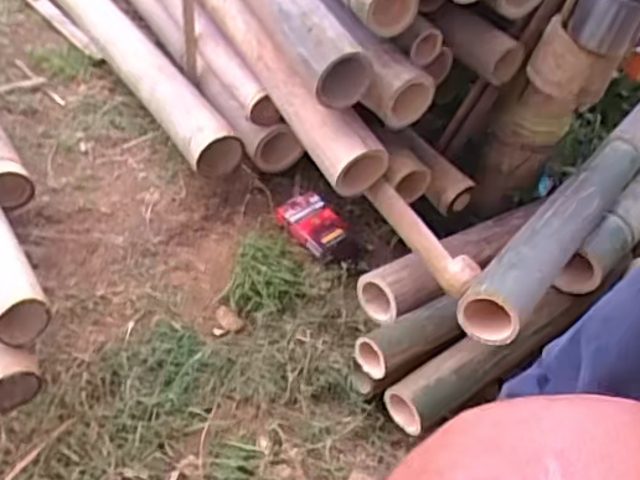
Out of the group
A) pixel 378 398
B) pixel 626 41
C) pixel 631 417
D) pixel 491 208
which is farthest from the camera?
pixel 491 208

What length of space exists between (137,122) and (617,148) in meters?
0.687

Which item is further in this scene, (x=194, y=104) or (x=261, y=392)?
(x=194, y=104)

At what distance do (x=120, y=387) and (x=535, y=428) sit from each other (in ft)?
2.158

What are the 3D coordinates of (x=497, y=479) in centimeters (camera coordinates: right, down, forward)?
(5.0, 6.7, 20.6)

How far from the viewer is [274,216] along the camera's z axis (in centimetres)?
99.0

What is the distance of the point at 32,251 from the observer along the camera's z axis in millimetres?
869

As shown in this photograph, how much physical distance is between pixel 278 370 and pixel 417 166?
29.1 cm

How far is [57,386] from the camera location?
774 millimetres

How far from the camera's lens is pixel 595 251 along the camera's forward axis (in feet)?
2.933

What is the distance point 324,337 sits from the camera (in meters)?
0.895

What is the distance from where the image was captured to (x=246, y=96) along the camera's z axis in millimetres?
969

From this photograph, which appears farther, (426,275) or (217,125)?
(217,125)

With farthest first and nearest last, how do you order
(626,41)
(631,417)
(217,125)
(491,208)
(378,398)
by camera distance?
(491,208), (217,125), (378,398), (626,41), (631,417)

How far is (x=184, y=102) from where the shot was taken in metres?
0.936

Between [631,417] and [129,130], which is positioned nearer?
[631,417]

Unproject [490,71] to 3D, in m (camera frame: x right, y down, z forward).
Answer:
(0.206, -0.204, 0.871)

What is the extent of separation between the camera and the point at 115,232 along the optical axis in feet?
3.005

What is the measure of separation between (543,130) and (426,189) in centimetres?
19.7

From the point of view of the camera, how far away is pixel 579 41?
78.0cm

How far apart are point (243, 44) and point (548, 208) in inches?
17.21

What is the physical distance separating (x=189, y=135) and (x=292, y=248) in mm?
198

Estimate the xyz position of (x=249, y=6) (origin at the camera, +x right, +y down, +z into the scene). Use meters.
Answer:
(-0.087, -0.290, 0.891)
